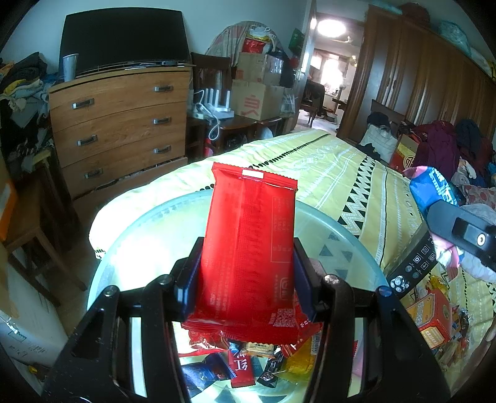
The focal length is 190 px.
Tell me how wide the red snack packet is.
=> 0.047 m
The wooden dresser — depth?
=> 0.715 m
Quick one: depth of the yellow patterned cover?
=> 0.665 m
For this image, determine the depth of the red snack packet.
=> 0.094 m
